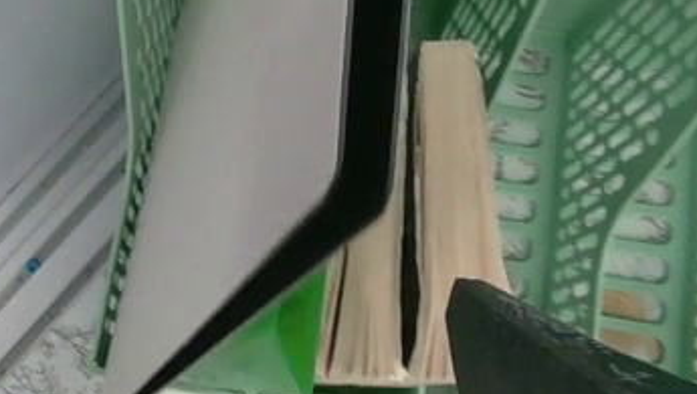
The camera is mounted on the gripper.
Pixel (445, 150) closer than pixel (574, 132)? yes
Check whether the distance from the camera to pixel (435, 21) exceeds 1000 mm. no
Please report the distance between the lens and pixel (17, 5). 404 mm
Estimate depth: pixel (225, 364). 502 mm
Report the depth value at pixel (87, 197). 541 mm
